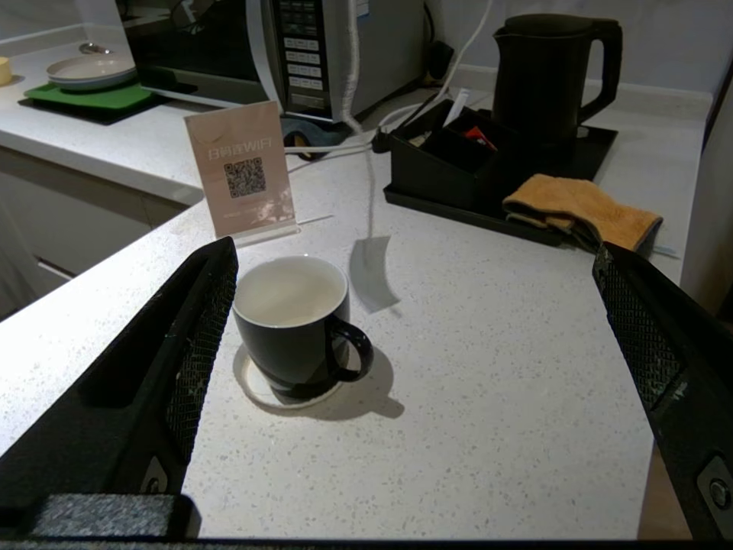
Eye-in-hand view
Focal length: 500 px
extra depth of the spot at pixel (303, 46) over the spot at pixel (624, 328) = 62.7 centimetres.
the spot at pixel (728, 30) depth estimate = 79.3 centimetres.
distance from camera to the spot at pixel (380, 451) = 37.9 centimetres.
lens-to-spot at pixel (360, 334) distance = 37.3 centimetres.
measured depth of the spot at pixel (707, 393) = 8.8 centimetres.
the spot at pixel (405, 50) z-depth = 92.3 centimetres.
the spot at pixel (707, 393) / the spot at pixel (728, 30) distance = 97.5 centimetres.
